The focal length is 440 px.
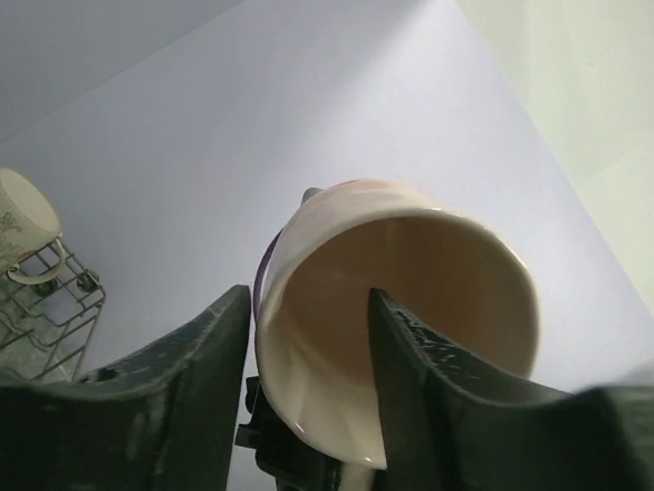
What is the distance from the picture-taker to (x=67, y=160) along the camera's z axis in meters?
0.719

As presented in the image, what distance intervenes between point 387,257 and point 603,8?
0.974m

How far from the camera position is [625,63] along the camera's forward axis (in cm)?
87.2

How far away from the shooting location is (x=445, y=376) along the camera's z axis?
0.081 metres

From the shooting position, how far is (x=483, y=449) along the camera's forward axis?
0.190 feet

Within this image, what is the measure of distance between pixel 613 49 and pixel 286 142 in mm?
682

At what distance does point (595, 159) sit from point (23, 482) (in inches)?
39.21

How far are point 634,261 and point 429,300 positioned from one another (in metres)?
0.847

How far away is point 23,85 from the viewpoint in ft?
2.105

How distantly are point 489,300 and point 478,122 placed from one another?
0.708 m

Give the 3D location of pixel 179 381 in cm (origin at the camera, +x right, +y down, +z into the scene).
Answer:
(-2.5, 2.3, 7.3)

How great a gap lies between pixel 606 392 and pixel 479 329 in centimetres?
13.6

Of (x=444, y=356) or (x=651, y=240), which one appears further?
(x=651, y=240)

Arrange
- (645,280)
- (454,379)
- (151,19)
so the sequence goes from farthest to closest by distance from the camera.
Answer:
(645,280), (151,19), (454,379)

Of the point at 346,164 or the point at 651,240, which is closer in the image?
the point at 346,164

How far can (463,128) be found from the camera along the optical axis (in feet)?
2.577

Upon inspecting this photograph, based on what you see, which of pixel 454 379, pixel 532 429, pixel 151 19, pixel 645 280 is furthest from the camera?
pixel 645 280

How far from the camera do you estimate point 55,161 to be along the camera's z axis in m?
0.718

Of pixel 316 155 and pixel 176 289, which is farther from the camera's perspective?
pixel 316 155

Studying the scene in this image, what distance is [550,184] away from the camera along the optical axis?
80.1cm

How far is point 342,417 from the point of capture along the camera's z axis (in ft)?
0.505

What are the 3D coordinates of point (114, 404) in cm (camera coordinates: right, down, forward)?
(-2.7, 2.0, 5.3)

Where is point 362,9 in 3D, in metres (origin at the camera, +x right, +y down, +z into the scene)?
(0.063, -0.425, 0.784)
